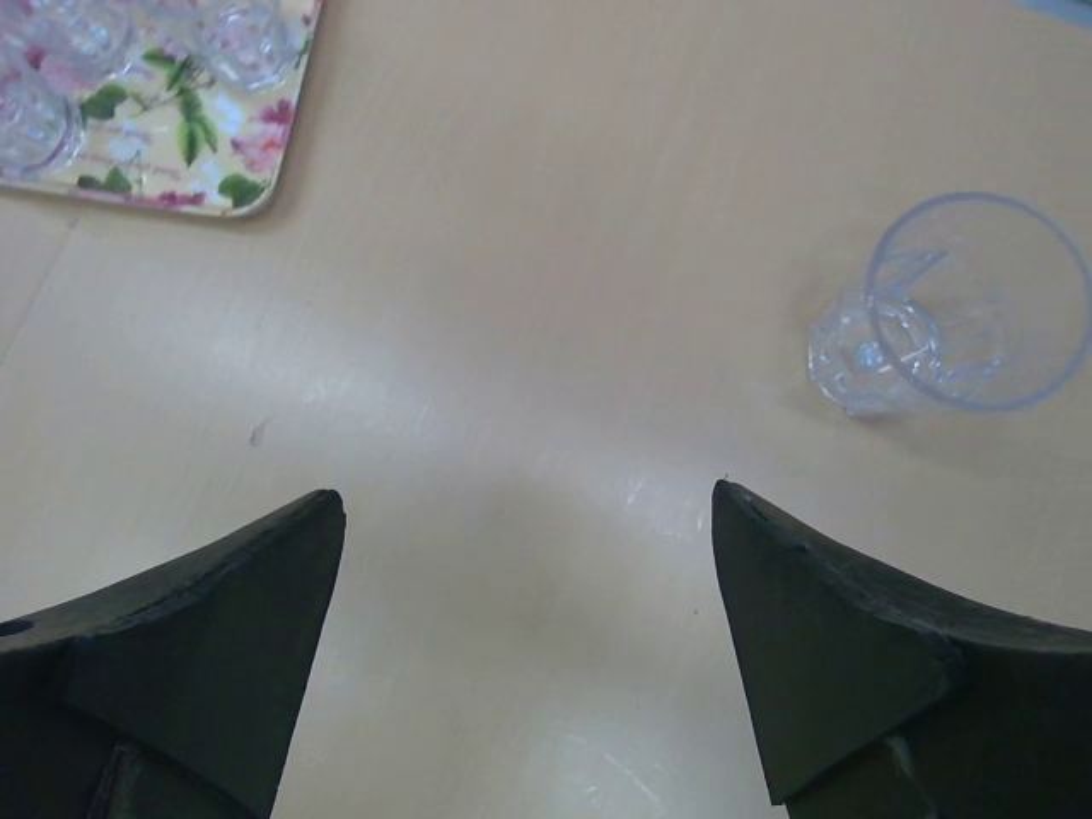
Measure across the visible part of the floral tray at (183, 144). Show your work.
Real span ≈ 13.9 cm
Edges: (43, 75), (295, 113)
Span in pixels = √((295 - 43)² + (113 - 75)²) = 255 px
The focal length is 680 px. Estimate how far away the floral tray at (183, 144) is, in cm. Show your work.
Depth = focal length × real span / span in pixels = 680 × 13.9 / 255 = 37.1 cm
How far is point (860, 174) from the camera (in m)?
0.346
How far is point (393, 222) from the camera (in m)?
0.346
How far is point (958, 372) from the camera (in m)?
0.331
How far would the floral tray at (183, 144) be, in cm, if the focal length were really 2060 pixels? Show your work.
Depth = focal length × real span / span in pixels = 2060 × 13.9 / 255 = 112.3 cm
